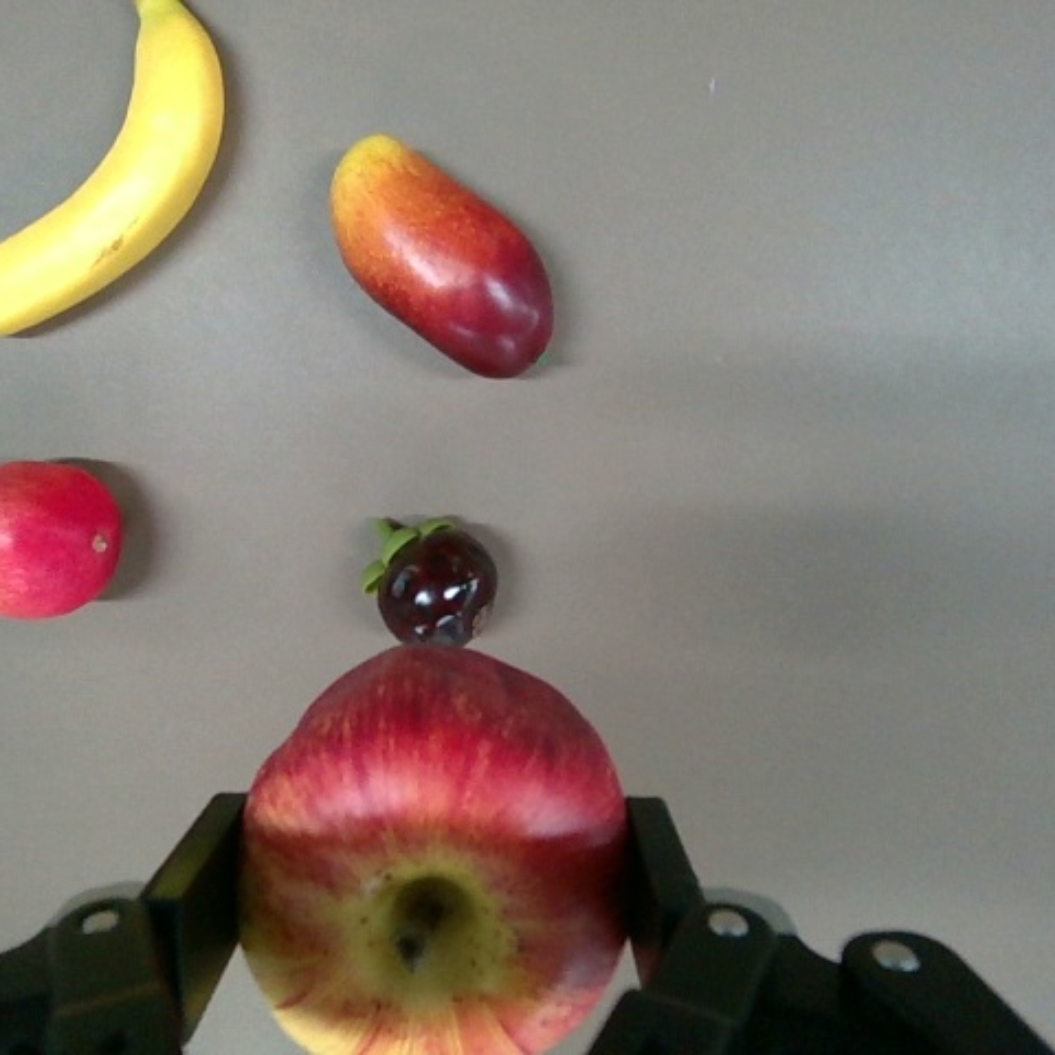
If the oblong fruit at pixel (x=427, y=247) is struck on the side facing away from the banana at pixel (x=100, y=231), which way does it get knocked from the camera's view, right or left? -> left
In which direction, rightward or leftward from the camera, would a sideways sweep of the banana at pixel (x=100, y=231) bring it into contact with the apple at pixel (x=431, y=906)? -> rightward
